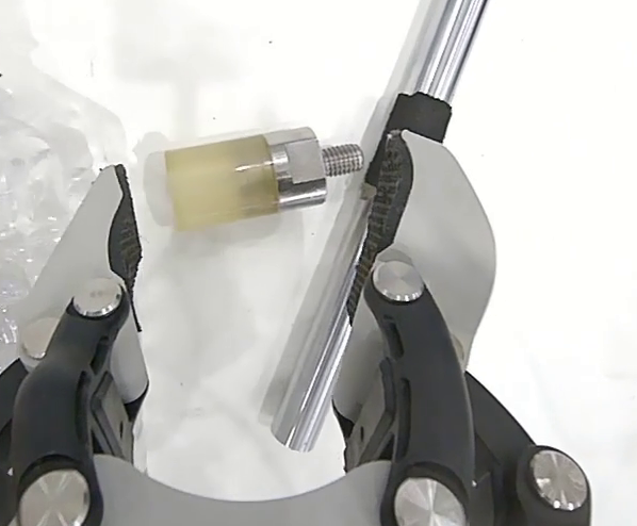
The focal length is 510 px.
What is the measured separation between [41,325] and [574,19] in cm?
19.4

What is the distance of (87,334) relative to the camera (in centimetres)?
7.7

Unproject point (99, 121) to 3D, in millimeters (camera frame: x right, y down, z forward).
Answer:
(-70, -42, 147)

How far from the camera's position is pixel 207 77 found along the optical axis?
151mm

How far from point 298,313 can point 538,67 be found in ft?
0.401

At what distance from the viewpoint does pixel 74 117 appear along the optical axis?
144 mm

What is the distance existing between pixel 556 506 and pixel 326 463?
0.134 m

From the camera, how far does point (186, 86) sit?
151mm

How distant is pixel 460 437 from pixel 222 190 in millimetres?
91

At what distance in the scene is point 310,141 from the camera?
0.142 meters

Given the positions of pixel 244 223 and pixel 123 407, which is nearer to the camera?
pixel 123 407

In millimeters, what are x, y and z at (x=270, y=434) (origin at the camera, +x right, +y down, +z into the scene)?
(-20, 61, 193)

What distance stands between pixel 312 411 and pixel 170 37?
0.133 meters

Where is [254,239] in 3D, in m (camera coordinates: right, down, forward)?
(-0.024, -0.007, 0.171)

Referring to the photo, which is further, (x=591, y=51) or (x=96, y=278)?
(x=591, y=51)

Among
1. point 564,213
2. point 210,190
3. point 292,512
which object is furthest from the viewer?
point 564,213

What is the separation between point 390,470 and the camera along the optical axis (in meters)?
0.074

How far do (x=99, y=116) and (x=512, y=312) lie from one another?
0.163 meters

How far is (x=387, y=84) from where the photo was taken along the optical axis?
0.548ft

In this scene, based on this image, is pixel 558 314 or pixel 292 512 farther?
pixel 558 314

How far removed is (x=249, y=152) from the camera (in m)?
0.140

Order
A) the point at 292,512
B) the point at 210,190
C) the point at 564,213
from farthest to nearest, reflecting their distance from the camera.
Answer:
the point at 564,213, the point at 210,190, the point at 292,512

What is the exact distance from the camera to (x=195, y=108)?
0.503ft
